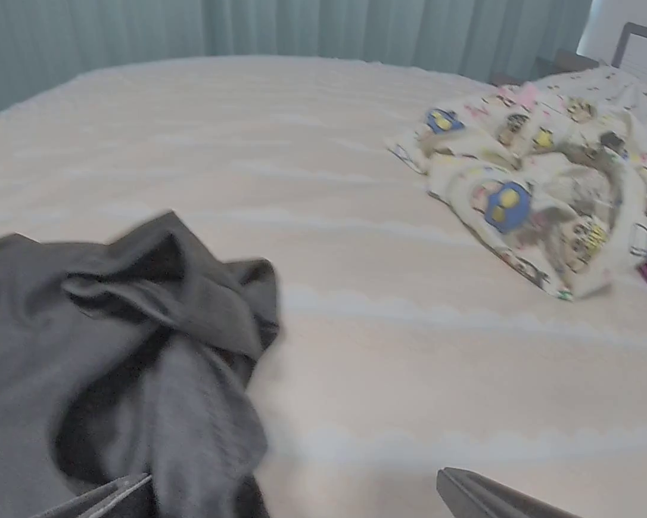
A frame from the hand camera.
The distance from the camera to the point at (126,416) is 3.6 in.
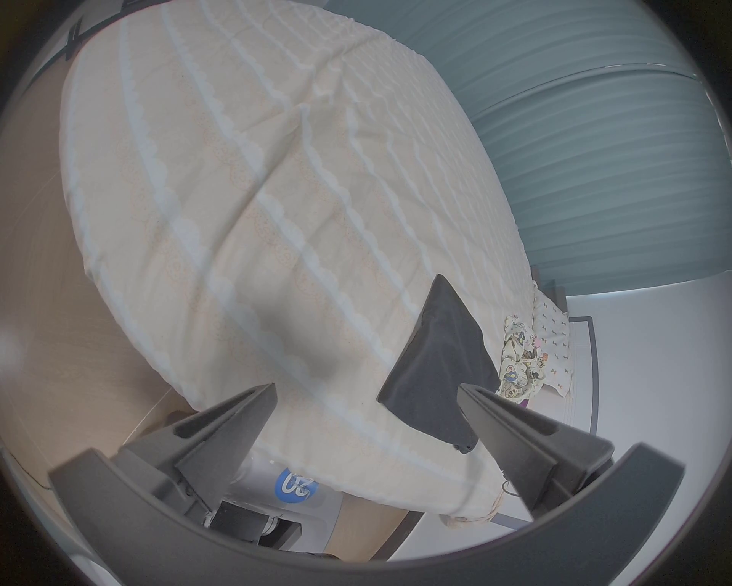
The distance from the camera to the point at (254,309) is 5.4 in.
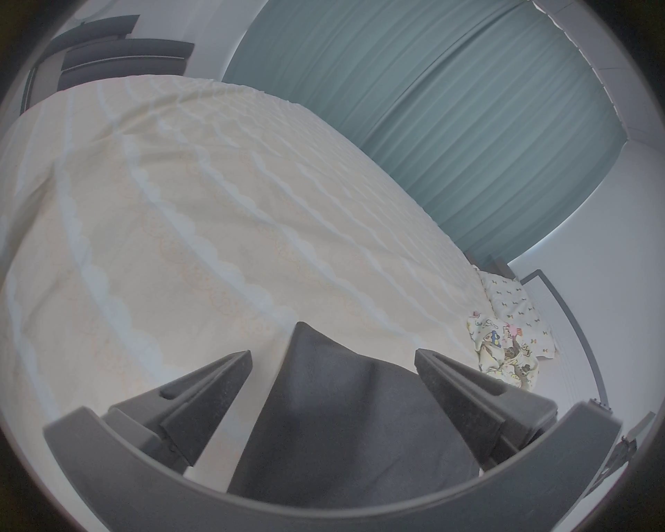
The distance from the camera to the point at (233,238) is 5.6 in.
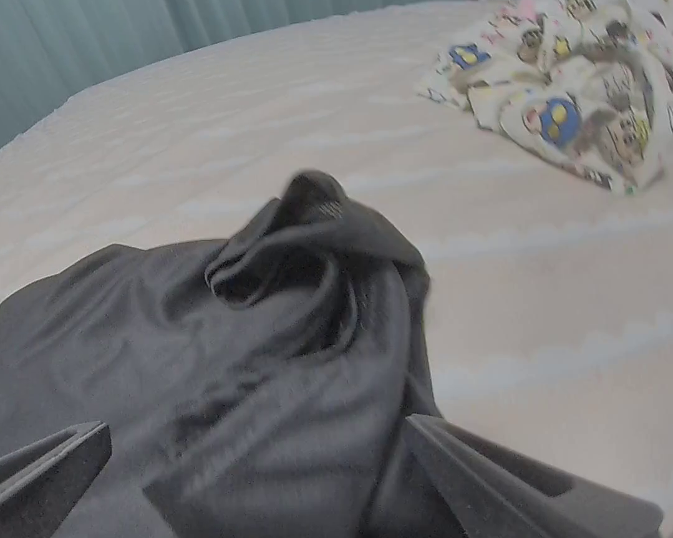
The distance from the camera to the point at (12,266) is 8.7 in.
